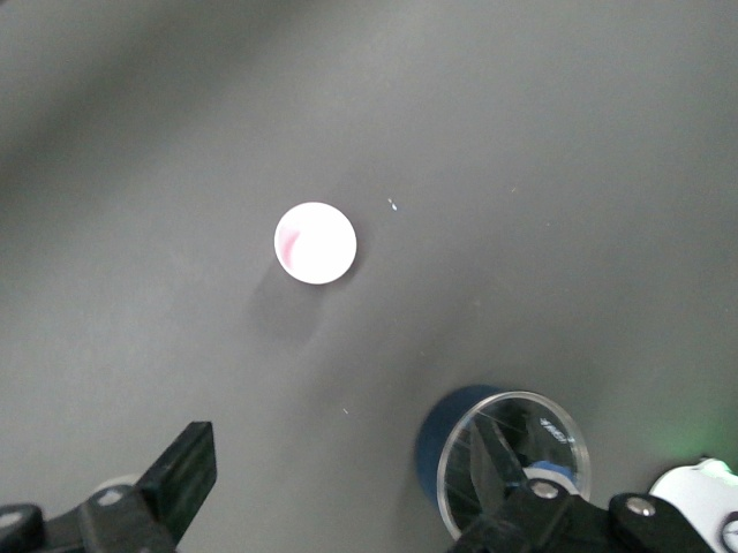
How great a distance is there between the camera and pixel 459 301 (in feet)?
1.787

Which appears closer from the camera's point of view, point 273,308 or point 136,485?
point 136,485

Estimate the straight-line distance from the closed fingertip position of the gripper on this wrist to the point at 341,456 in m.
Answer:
0.356

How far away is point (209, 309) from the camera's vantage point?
47.1 centimetres

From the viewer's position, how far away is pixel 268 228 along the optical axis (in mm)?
493

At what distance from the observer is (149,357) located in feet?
1.484

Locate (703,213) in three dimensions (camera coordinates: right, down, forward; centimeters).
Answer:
(49.1, -10.0, 65.6)

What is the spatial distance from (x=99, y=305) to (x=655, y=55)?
80.9 centimetres

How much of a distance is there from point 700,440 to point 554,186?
1.361ft

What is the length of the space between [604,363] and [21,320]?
672 millimetres

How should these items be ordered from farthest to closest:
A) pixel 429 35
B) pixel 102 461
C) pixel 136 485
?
1. pixel 429 35
2. pixel 102 461
3. pixel 136 485

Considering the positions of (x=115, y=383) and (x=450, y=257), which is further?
(x=450, y=257)

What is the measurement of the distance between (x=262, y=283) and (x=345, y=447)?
20.3 centimetres

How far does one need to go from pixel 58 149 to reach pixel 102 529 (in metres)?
0.477

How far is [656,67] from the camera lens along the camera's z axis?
0.655m

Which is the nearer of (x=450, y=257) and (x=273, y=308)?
(x=273, y=308)

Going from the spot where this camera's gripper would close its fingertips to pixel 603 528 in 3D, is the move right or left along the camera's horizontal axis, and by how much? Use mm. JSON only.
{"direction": "right", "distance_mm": 62}

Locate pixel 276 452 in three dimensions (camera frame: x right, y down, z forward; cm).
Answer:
(-10.3, 18.3, 47.6)

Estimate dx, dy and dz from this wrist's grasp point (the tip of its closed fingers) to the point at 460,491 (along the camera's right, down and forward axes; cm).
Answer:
(9.9, 15.0, 28.3)

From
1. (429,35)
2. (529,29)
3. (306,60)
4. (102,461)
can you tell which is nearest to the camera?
(102,461)

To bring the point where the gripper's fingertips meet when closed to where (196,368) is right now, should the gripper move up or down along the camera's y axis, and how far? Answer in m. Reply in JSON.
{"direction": "down", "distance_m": 0.028}

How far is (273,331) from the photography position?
48.6 cm

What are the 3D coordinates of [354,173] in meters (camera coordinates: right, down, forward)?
(-0.021, -0.126, 0.524)

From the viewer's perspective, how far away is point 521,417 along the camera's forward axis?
461 millimetres

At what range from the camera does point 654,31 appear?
66.0 centimetres

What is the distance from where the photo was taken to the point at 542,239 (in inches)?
22.92
